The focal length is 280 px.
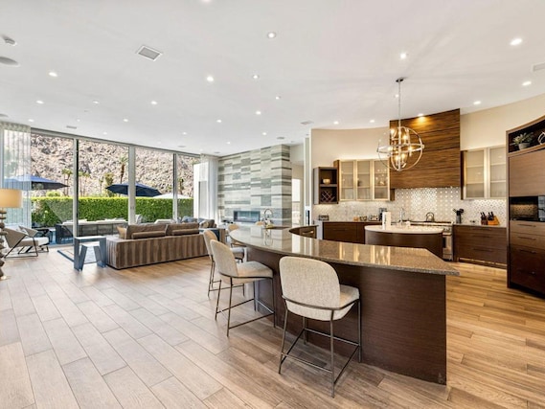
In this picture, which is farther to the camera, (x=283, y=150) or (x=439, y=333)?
(x=283, y=150)

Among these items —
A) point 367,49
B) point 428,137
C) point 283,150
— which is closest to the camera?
point 367,49

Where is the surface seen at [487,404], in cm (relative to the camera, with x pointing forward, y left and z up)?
(189, -140, -131)

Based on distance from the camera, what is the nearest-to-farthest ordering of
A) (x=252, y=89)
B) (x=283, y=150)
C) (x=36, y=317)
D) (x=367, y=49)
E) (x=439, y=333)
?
(x=439, y=333)
(x=36, y=317)
(x=367, y=49)
(x=252, y=89)
(x=283, y=150)

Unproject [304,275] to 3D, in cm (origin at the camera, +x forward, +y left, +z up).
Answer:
(196, -22, -50)

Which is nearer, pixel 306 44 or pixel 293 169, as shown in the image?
pixel 306 44

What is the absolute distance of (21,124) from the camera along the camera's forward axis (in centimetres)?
688

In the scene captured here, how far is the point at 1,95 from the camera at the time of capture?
4.96 m

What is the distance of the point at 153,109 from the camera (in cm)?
584

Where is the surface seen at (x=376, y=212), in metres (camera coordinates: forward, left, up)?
(7.25, -2.66, -0.20)

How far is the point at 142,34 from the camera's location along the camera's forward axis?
3232 millimetres

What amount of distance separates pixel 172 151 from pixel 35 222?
4.75 meters

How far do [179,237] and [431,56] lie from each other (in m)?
5.48

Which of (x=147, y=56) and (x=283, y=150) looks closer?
(x=147, y=56)

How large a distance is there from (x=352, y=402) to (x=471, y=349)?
1463 millimetres

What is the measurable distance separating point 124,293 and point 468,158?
7102mm

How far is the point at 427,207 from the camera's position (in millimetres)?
6654

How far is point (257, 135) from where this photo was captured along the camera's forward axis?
823 centimetres

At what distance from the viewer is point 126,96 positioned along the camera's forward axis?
507cm

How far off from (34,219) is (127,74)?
6.15m

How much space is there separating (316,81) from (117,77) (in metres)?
3.20

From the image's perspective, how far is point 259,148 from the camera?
10065 mm

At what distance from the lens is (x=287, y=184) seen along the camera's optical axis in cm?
955
